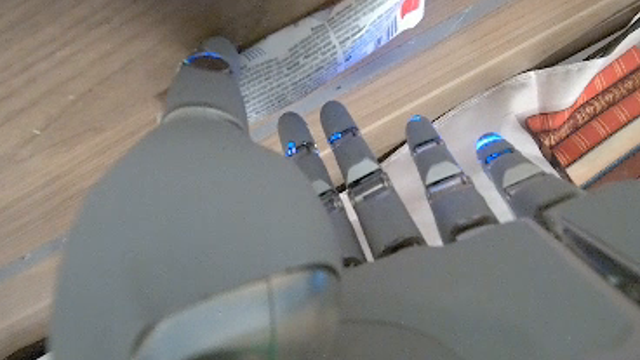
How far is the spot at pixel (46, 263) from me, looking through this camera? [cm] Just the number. 25.8
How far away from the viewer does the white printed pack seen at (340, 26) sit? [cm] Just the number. 14.8
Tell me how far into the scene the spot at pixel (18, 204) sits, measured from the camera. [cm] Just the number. 17.8
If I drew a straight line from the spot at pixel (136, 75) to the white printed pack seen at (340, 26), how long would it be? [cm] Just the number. 7.9
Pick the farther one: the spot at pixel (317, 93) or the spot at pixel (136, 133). spot at pixel (317, 93)
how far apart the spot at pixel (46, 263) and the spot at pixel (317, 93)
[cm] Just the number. 21.1
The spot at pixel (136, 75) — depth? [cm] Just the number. 13.8
